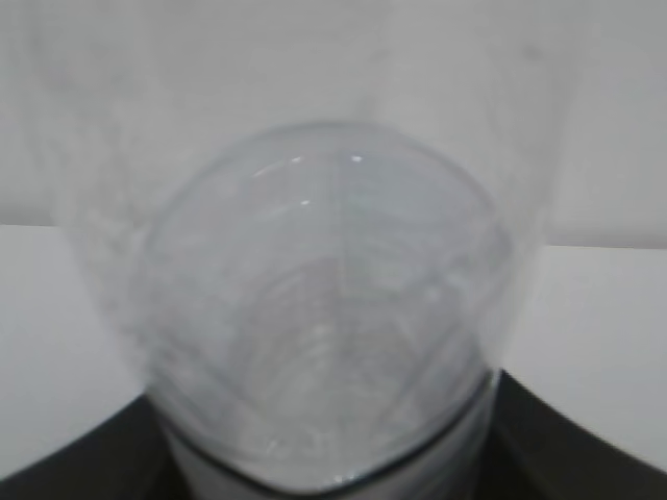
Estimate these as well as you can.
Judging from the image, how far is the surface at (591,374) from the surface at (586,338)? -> About 0.024 m.
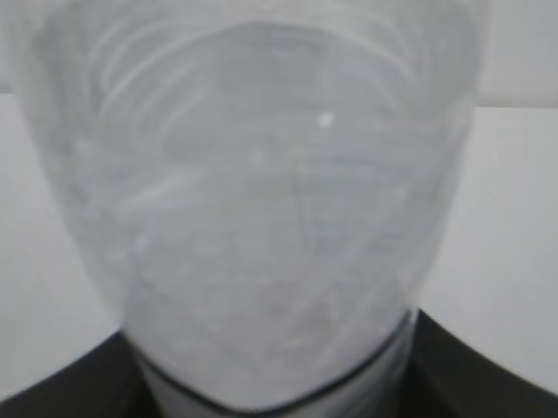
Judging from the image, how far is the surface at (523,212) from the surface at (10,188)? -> About 0.379 m.
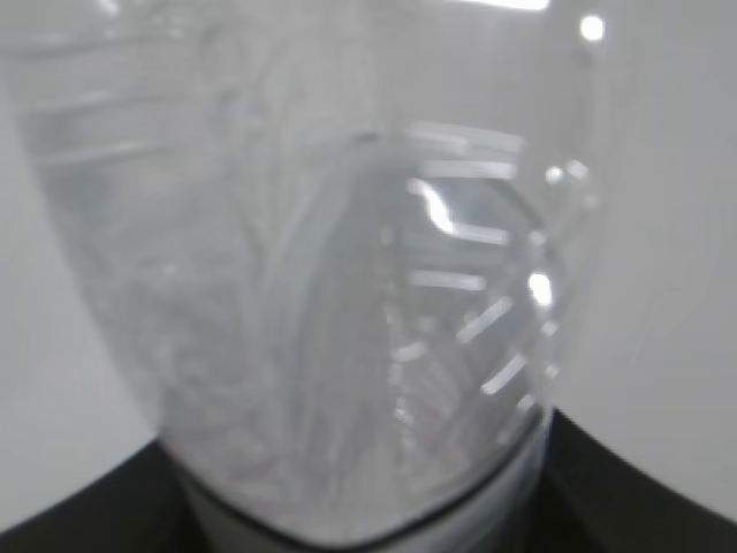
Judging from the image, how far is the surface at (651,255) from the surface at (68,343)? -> About 0.344 m.
